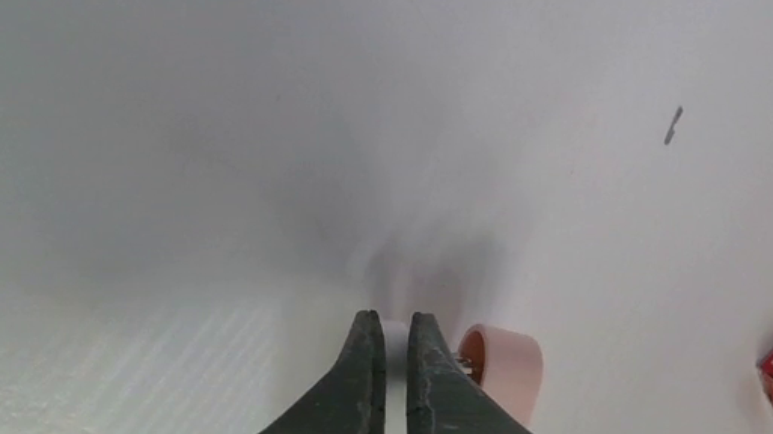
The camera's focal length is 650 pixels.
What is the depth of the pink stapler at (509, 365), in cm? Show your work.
Physical span ≈ 2.3 cm
Edges: (468, 329), (538, 391)
Apparent span = √((538 − 468)² + (391 − 329)²) = 94 px
Depth = focal length × physical span ÷ apparent span = 650 × 2.3 ÷ 94 = 15.9 cm
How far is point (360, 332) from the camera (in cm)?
13.2
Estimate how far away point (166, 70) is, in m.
0.13
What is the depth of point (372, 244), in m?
0.16
